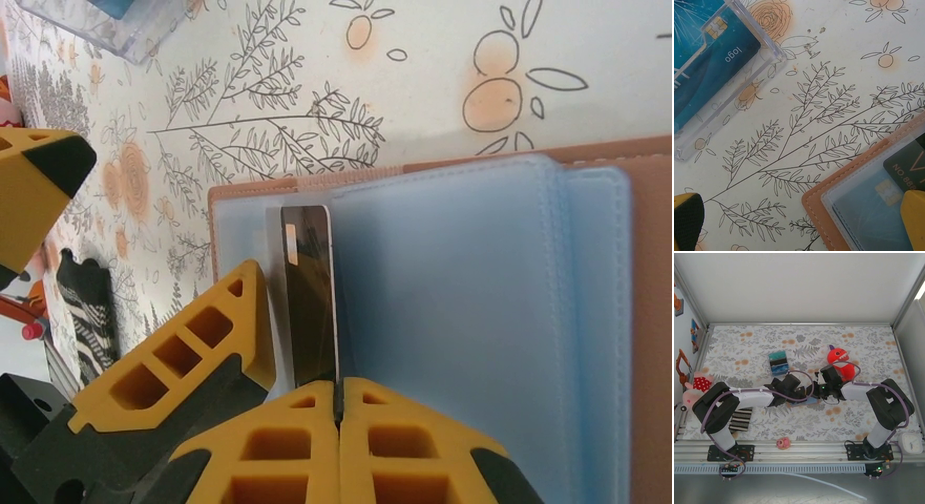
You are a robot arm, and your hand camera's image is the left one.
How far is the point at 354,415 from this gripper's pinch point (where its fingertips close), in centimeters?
2.1

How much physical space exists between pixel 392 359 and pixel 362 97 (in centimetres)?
7.1

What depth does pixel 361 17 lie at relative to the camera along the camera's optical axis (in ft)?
0.346

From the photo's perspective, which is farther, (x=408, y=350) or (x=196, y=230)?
(x=196, y=230)

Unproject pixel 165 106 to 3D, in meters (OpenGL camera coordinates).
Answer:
(-0.081, 0.068, -0.194)

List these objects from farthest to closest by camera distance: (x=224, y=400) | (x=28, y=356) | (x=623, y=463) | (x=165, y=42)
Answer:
(x=28, y=356) → (x=165, y=42) → (x=224, y=400) → (x=623, y=463)

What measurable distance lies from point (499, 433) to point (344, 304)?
0.052 m

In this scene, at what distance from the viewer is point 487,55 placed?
0.085m

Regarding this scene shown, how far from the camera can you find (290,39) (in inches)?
4.94

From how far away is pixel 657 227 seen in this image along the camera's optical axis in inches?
2.64

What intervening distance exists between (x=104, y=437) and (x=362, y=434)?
0.199ft

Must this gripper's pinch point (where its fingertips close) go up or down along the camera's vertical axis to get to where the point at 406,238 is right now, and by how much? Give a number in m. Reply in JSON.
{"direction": "up", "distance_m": 0.037}

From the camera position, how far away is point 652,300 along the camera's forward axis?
0.069 meters

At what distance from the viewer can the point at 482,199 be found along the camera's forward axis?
0.086 metres

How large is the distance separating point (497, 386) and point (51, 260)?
1.704 ft

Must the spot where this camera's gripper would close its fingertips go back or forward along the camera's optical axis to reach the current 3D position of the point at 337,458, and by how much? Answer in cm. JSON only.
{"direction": "back", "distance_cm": 3.1}

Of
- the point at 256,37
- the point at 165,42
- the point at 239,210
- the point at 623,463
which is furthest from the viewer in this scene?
the point at 165,42

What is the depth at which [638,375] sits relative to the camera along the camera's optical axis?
0.236 ft

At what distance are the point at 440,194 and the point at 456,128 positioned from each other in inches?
0.59

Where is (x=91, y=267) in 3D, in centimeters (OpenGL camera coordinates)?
(-18.4, -1.2, -30.8)

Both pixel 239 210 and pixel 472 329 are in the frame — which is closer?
pixel 472 329

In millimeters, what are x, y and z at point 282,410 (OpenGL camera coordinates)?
(-10, -29, -76)

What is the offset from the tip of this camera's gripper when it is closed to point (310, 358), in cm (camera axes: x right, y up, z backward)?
(-0.8, 0.4, -2.1)

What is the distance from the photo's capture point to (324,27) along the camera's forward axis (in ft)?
0.378

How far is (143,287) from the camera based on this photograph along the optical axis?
0.847ft

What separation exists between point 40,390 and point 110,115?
16.9 cm
